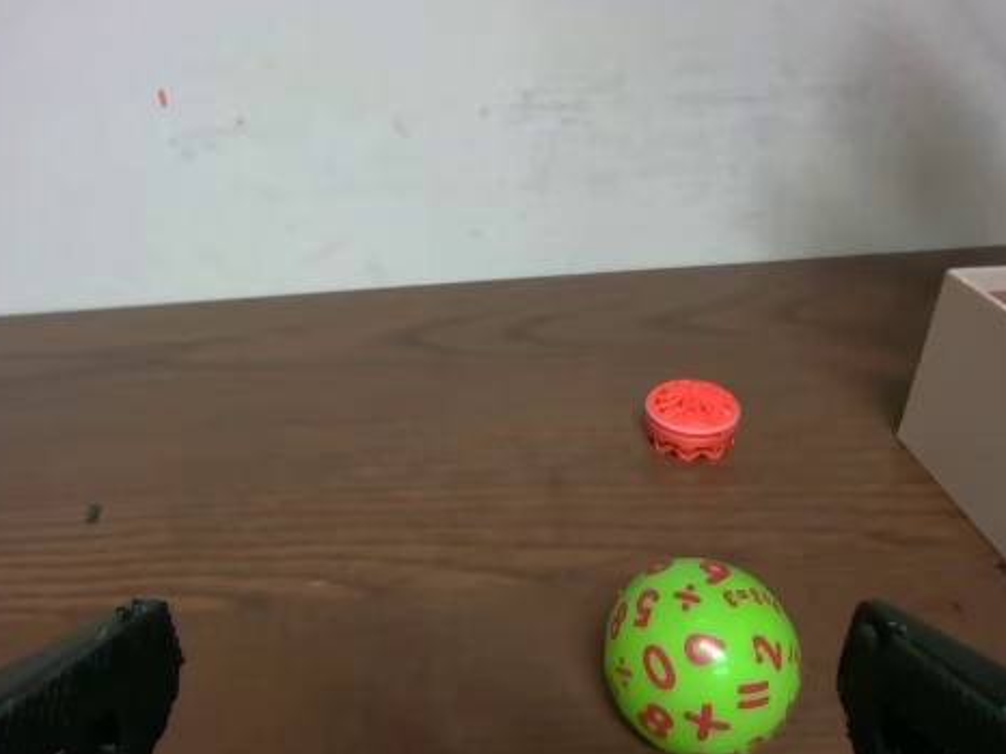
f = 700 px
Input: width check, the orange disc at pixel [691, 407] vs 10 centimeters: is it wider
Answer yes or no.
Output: No.
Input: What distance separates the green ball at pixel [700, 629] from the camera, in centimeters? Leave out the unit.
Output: 22
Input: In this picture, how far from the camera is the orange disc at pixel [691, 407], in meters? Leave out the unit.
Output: 0.39
